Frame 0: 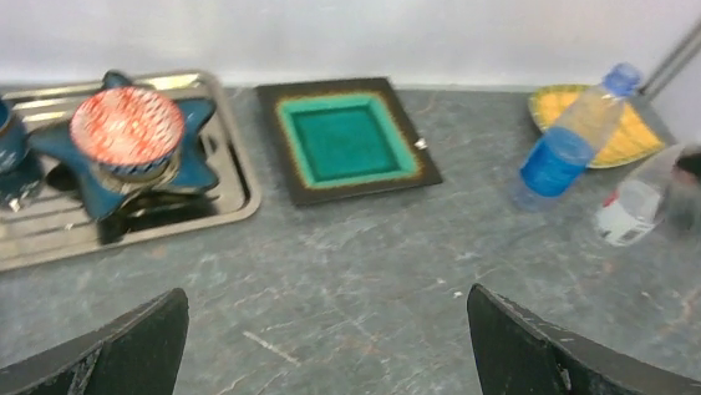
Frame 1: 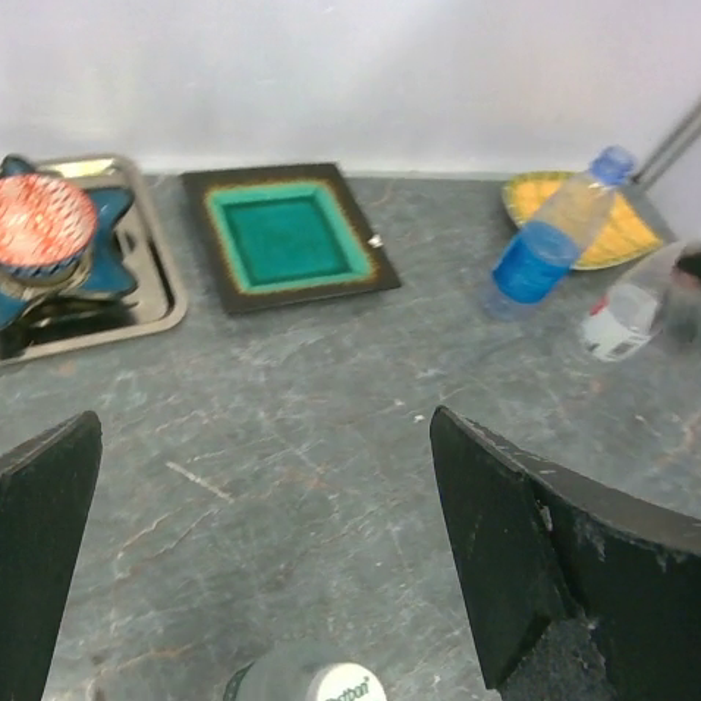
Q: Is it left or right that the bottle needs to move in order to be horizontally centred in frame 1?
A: left
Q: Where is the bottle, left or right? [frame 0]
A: right
